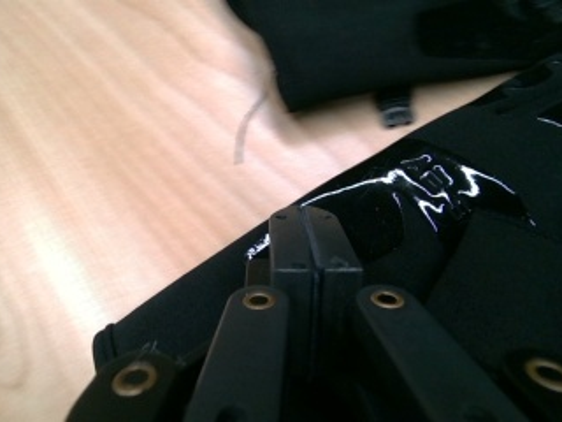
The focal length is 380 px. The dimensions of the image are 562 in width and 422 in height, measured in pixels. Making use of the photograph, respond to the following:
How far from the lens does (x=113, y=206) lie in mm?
126

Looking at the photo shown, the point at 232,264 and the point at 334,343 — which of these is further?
the point at 232,264

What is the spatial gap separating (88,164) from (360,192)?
0.309 ft

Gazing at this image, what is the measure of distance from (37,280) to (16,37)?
107mm

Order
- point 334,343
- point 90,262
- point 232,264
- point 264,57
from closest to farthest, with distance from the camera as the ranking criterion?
1. point 334,343
2. point 232,264
3. point 90,262
4. point 264,57

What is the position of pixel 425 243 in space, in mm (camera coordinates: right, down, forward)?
(37, 8, 98)

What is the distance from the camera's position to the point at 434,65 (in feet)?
0.43

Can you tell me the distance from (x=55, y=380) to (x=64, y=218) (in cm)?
5.0

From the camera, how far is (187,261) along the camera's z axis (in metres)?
0.12

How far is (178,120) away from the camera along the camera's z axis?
0.452 feet

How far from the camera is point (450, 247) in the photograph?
0.322ft

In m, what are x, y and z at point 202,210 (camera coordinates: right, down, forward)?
(-0.026, 0.000, 0.125)

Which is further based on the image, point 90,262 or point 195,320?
point 90,262

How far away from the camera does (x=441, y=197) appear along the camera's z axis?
4.02 inches

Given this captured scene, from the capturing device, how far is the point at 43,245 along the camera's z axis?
0.397 feet

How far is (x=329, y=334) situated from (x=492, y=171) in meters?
0.07

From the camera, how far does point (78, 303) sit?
0.374 ft
